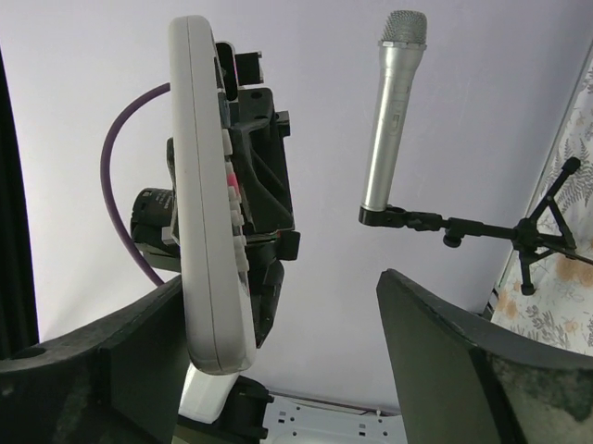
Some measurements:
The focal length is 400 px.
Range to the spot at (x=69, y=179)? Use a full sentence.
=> Looking through the camera, the spot at (x=69, y=179) is about 783 mm away.
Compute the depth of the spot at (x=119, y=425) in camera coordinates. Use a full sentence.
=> Along the camera's viewing axis, the spot at (x=119, y=425) is 79 mm out.
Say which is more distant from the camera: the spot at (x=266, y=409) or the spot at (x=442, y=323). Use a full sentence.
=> Comparing the spot at (x=442, y=323) and the spot at (x=266, y=409), the more distant object is the spot at (x=266, y=409).
